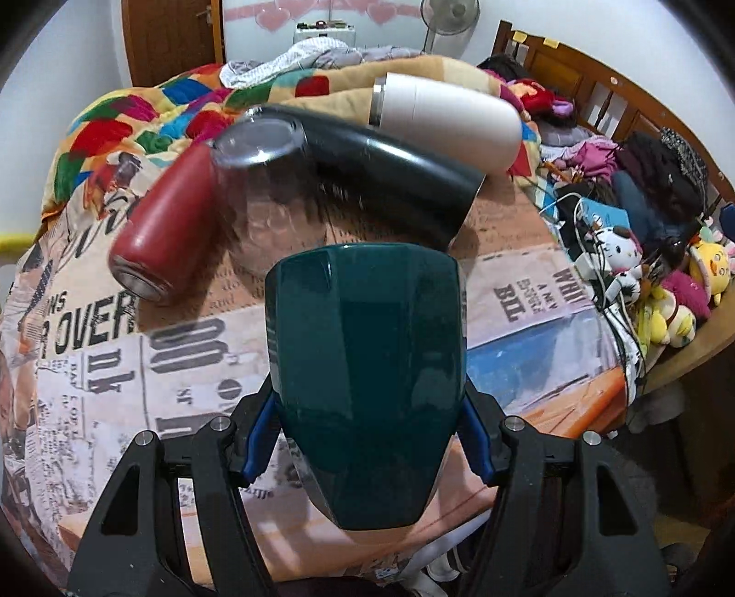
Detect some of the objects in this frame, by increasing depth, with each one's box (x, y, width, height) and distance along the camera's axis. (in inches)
- red bottle: [108, 143, 110, 161], 4.8 in
- clear glass cup: [212, 117, 114, 160], 5.2 in
- black tumbler: [246, 104, 240, 147], 6.3 in
- white tumbler: [370, 73, 152, 101], 7.8 in

